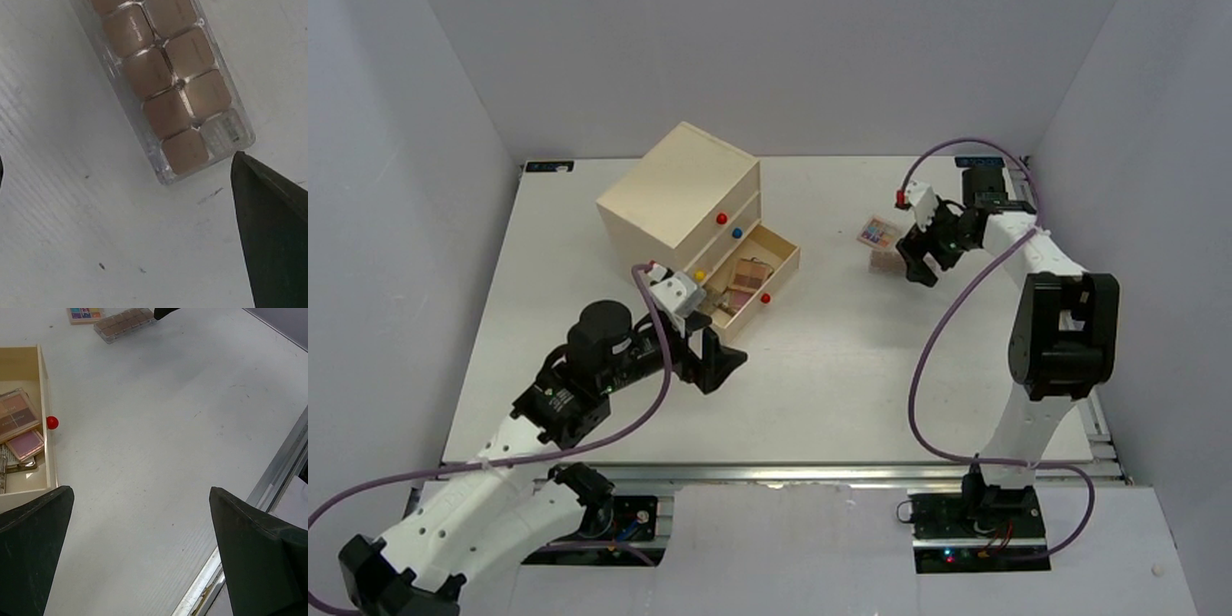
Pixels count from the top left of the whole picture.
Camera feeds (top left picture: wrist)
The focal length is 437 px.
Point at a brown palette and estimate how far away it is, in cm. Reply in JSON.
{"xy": [147, 32], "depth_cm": 19.4}
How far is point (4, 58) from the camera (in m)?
0.203
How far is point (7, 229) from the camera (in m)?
0.222
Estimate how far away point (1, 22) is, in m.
0.199
